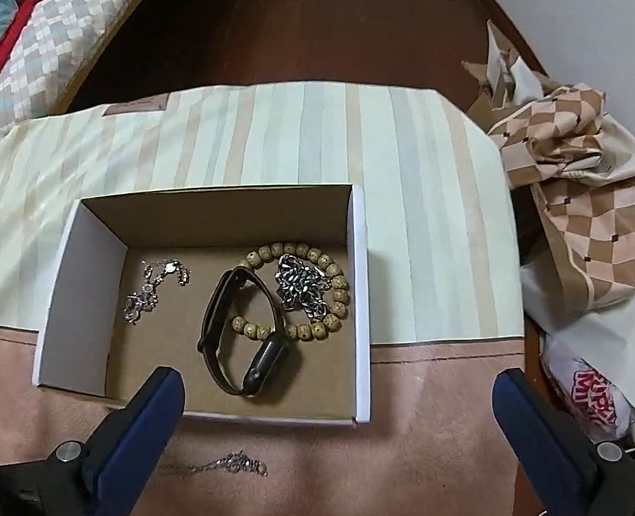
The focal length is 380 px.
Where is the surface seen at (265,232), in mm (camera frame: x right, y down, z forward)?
(-34, -16, 242)

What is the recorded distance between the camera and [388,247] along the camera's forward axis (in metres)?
0.255

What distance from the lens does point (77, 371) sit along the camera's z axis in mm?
195

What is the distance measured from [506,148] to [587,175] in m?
0.155

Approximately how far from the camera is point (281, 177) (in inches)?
11.19

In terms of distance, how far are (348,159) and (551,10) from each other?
1.023 meters

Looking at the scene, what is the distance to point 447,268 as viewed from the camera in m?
0.246

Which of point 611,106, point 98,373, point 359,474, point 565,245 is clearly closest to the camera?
point 359,474

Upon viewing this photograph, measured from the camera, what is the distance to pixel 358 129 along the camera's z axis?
0.296 meters

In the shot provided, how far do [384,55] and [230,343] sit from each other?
1.083 m

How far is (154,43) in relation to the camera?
114.4cm

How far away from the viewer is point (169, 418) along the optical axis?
92mm

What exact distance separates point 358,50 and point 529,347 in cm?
96.4

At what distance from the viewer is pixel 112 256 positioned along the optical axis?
24.3 centimetres

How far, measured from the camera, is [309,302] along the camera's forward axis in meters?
0.237

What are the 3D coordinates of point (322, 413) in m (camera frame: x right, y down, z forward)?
(0.003, 0.093, 0.213)

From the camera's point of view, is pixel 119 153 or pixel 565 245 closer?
pixel 119 153

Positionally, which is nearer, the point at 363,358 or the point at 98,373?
the point at 363,358

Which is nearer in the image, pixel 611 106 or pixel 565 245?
pixel 565 245

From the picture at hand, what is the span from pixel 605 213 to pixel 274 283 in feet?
1.914

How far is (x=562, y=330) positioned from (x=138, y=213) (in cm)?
65.3

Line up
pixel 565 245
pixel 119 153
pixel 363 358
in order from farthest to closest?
1. pixel 565 245
2. pixel 119 153
3. pixel 363 358

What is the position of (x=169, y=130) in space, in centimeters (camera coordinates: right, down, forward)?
(-13.6, -11.5, 31.0)
